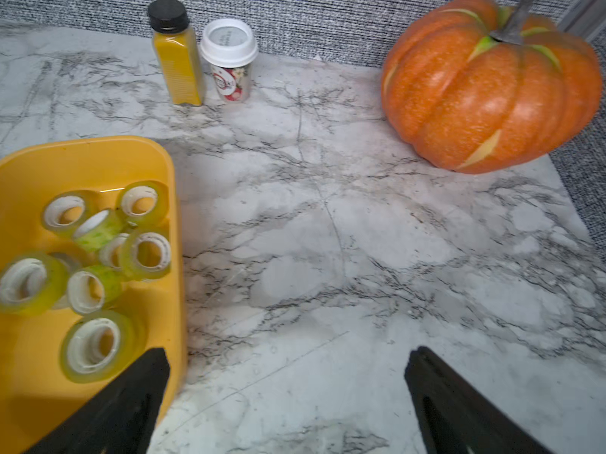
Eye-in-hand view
[request] Looking at this photo, is the storage box at <176, 235> or the tape rolls at <144, 251> farther from where the picture was taken?
[reply] the tape rolls
[request] Looking at this photo, is the surface at <93, 404> or the surface at <534, 330> farther from where the picture was taken?
[reply] the surface at <534, 330>
[request] Looking at this photo, is the surface at <88, 310> or the surface at <529, 401> farther from where the picture was taken?
[reply] the surface at <529, 401>
[request] Looking at this photo, is the surface at <569, 351> or the surface at <74, 81> farther from where the picture was taken?
[reply] the surface at <74, 81>
